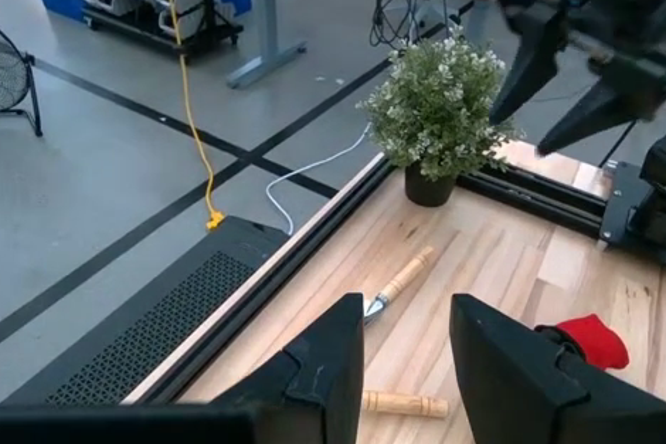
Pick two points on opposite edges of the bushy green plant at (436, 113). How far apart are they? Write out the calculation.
Actual size ~ 16.0 cm
Edges: (423, 43), (449, 176)
Apparent size = sqrt((449 - 423)**2 + (176 - 43)**2) = 136 px
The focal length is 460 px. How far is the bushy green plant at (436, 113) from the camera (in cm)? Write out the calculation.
Distance = focal length * actual size / apparent size = 460 * 16.0 / 136 = 54.1 cm
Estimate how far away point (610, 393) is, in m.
0.06
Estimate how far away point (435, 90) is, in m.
0.51
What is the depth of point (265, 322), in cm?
48.9
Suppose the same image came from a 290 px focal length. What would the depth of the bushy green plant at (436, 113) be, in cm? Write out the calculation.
Distance = focal length * actual size / apparent size = 290 * 16.0 / 136 = 34.1 cm
